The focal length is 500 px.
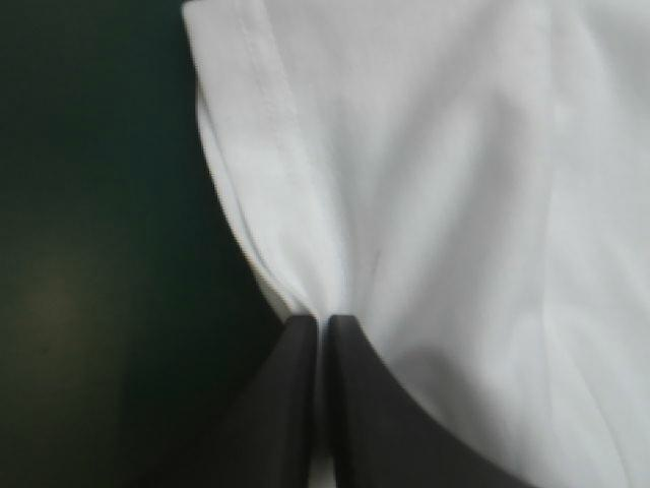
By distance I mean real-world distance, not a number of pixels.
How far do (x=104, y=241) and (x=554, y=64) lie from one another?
0.132m

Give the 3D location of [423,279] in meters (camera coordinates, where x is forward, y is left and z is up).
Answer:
(0.130, -0.026, -0.016)

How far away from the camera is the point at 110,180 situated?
0.425ft

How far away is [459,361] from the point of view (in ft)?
0.410

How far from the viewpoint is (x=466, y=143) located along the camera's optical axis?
13.8cm

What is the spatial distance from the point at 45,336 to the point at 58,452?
2.8cm

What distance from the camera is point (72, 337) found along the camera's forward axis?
0.126m

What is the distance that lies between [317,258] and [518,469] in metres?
0.071

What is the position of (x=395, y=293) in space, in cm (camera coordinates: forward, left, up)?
(12.9, -1.9, -1.9)

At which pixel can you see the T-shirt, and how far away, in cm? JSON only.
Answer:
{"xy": [426, 203], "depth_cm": 13.4}

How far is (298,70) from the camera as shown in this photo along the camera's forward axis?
13.6cm

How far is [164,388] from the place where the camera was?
0.415 ft

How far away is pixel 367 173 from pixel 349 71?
29 mm

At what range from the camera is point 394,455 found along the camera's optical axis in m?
0.065

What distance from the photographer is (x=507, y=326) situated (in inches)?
5.07
